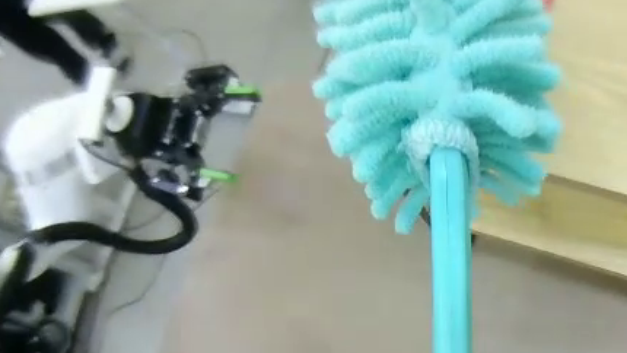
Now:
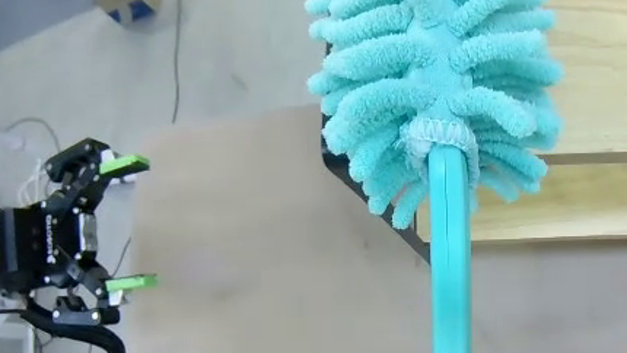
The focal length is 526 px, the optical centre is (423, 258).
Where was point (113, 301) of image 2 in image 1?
[200, 183]
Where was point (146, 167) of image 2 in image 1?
[259, 99]
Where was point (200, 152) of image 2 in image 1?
[312, 104]
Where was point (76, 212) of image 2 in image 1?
[197, 114]
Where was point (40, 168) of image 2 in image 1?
[181, 73]
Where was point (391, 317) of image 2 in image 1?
[407, 279]
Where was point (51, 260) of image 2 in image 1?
[166, 141]
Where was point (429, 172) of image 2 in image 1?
moved
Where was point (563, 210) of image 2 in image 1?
[544, 226]
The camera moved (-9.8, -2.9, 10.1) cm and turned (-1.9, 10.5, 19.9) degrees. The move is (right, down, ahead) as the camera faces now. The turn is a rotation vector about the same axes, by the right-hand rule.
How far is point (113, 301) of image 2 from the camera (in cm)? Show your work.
Match in image 1: (200, 183)
Lens distortion: too large to triangulate
Depth by eye ≈ 36.0 cm
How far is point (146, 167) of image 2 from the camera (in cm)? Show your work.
Match in image 1: (259, 99)
Lens distortion: too large to triangulate
Depth by eye ≈ 37.4 cm
